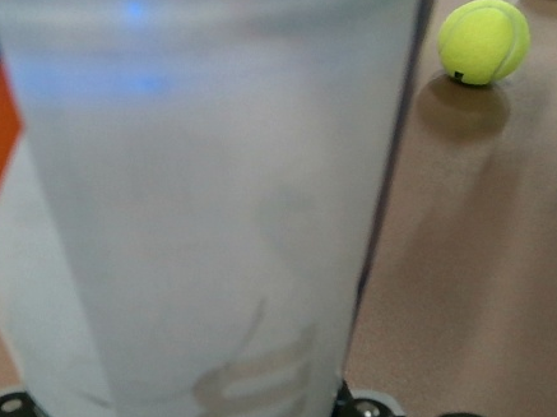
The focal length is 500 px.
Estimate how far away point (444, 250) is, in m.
0.277
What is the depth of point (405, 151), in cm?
34.8
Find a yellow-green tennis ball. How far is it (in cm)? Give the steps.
Position in the image: (482, 40)
Edges: (465, 4), (502, 77)
Span in pixels = √((502 − 465)² + (77 − 4)²) = 82 px
Physical span ≈ 6.5 cm
Depth = focal length × physical span ÷ span in pixels = 500 × 6.5 ÷ 82 = 39.6 cm
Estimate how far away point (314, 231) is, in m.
0.094
